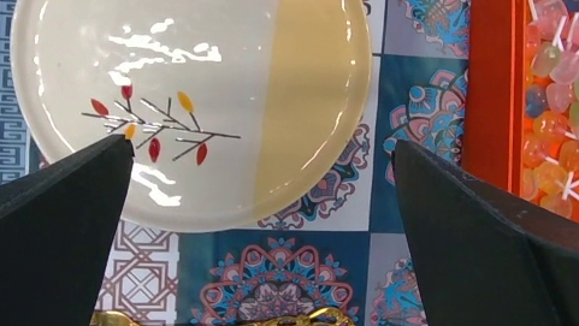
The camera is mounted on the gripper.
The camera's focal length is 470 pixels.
Would you say the orange tray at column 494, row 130 is left or right of the gripper?
Right, judging by the image.

How far forward must the end effector still travel before its fingertips draw level with the plate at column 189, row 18?
Roughly 131 mm.

left or right of the jaws: the plate
The plate? left.

